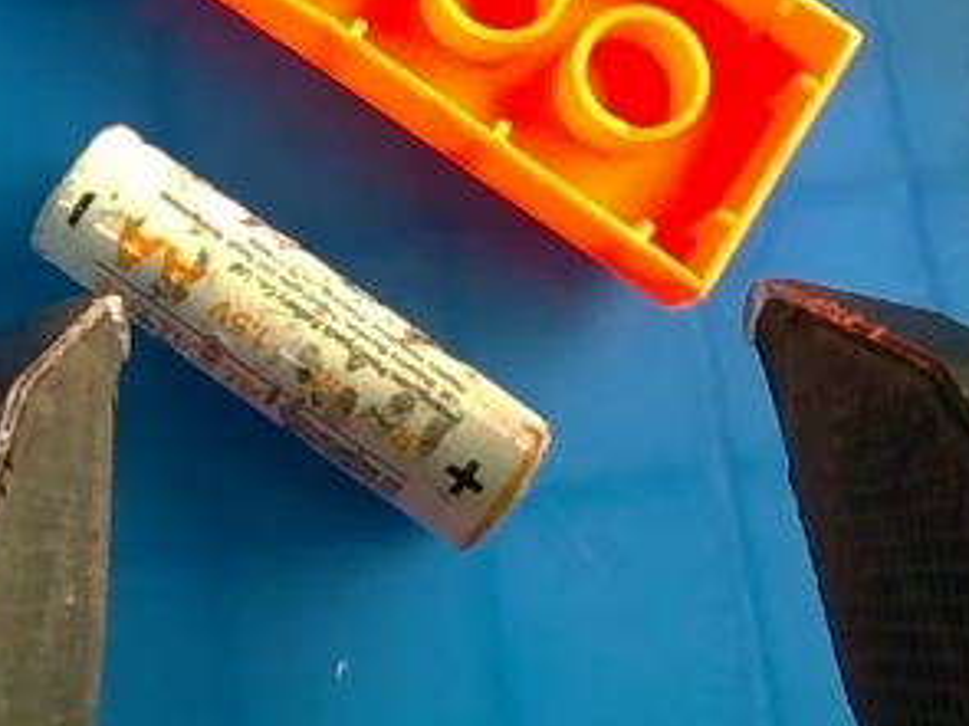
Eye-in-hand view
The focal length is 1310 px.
[request] What's the battery near (x=316, y=356)'s width?
[reply] approx. 14 mm
[request] distance from camera to the battery near (x=316, y=356)?
[reply] approx. 113 mm
[request] Please, the length of the battery near (x=316, y=356)?
[reply] approx. 48 mm
